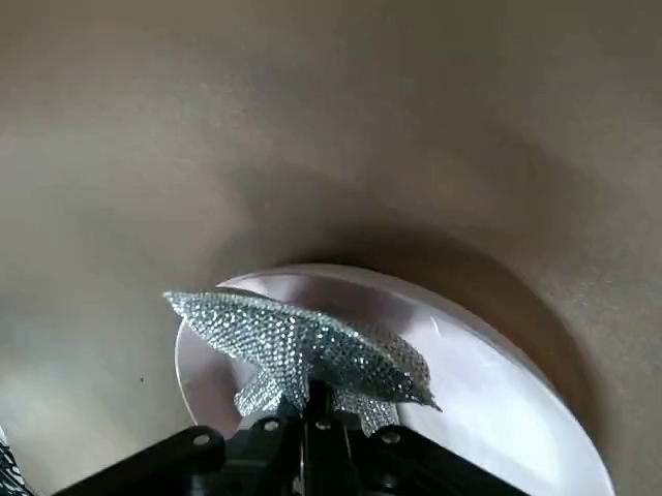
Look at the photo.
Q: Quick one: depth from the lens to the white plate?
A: 5.7 inches
